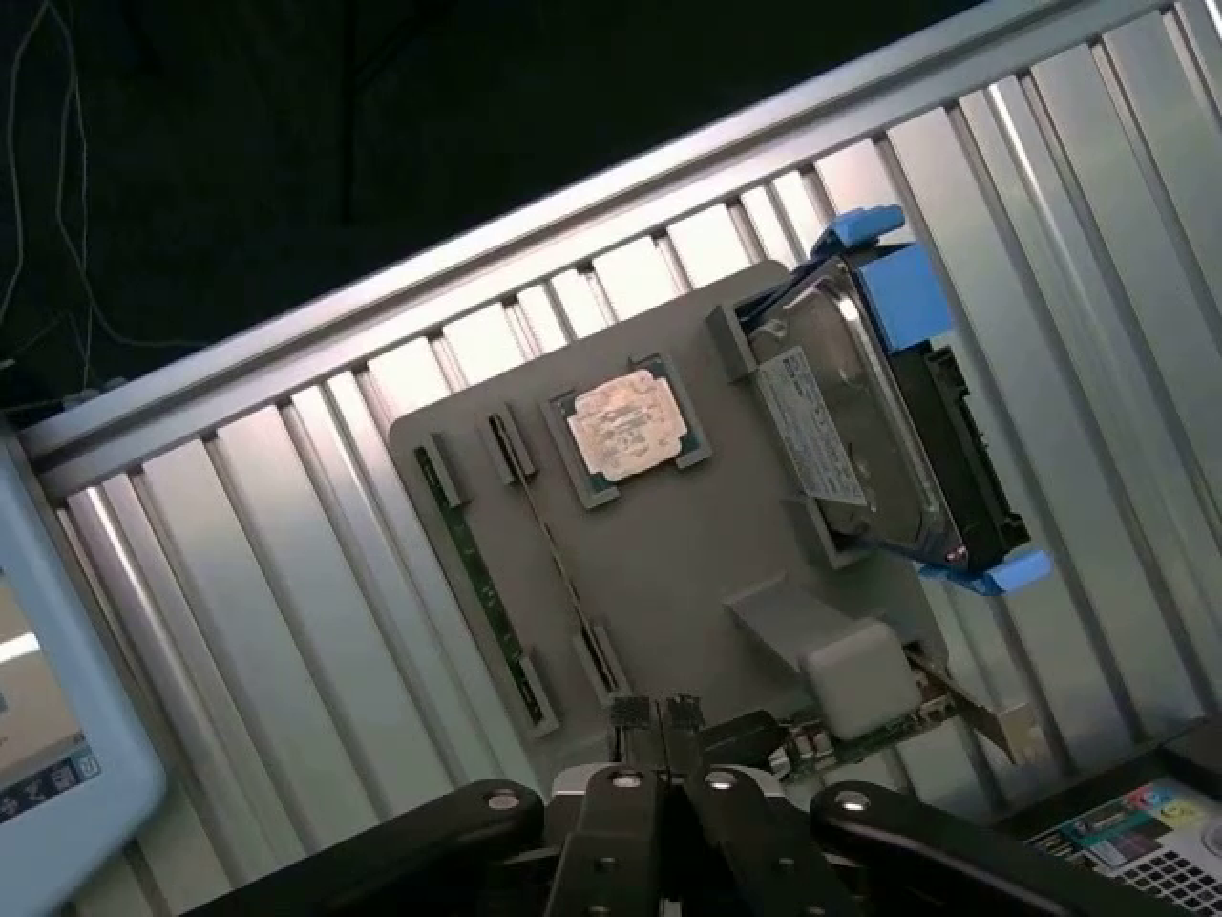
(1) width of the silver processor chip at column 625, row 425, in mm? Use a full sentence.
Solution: The width of the silver processor chip at column 625, row 425 is 50 mm.
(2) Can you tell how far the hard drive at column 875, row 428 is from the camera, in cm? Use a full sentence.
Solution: Along the camera's viewing axis, the hard drive at column 875, row 428 is 23.1 cm out.
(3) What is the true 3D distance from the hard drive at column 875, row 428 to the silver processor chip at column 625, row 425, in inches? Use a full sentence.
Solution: From the hard drive at column 875, row 428 to the silver processor chip at column 625, row 425 it is 5.4 in.
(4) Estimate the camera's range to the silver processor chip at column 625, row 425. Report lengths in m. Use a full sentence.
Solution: The silver processor chip at column 625, row 425 sits 0.345 m from the camera.
